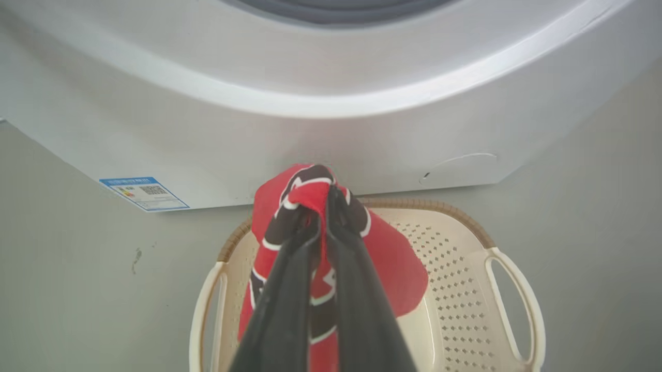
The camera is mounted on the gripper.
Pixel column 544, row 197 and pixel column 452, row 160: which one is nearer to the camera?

Going with pixel column 452, row 160.

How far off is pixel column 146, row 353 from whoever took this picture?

Around 355 millimeters.

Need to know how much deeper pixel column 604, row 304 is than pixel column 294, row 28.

Just about 187 millimeters.

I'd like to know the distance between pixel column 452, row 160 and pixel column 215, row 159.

About 320 millimeters, straight-line.

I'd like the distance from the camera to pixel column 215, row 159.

Somewhere near 312 millimeters.

